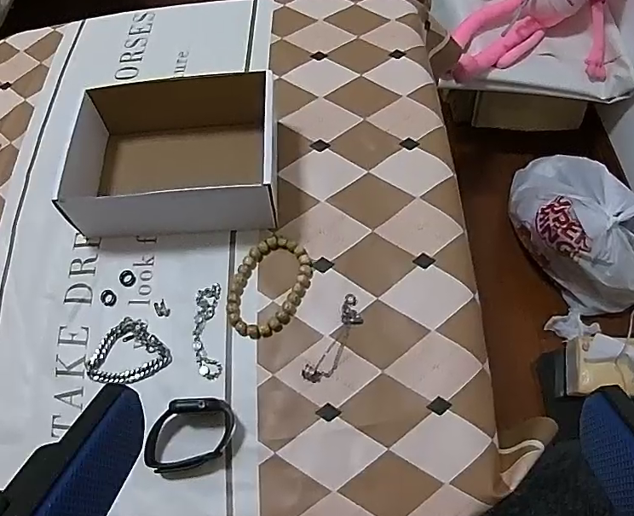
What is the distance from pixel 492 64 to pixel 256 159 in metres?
0.56

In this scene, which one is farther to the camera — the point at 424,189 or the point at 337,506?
the point at 424,189

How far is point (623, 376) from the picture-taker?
714 mm

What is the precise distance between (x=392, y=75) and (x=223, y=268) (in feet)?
0.86

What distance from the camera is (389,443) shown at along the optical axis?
371 millimetres

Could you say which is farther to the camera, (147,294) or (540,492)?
(147,294)

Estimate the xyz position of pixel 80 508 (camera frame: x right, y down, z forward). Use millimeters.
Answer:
(-43, 45, 80)

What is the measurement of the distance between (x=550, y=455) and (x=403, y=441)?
5.48 inches

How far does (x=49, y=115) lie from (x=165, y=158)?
16.6 cm

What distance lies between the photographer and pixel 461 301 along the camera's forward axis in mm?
413

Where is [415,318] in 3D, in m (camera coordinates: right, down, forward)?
(0.077, 0.048, 0.410)

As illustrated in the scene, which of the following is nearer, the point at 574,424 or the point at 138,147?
the point at 138,147

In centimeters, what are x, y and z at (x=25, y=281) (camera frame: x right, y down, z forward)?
(-26.8, 2.4, 43.1)

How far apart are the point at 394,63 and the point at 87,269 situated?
0.37 m

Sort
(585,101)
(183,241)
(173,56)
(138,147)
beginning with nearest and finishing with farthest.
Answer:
(183,241) < (138,147) < (173,56) < (585,101)

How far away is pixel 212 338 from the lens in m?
0.41

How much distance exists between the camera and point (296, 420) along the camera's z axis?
381 millimetres

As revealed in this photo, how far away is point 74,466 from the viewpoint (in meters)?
0.08

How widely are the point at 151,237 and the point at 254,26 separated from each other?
0.900 feet

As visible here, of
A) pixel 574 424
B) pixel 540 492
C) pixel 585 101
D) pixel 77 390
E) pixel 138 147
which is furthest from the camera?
pixel 585 101

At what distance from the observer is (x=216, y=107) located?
47.1cm

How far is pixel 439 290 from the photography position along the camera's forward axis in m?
0.42

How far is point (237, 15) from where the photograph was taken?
22.14 inches
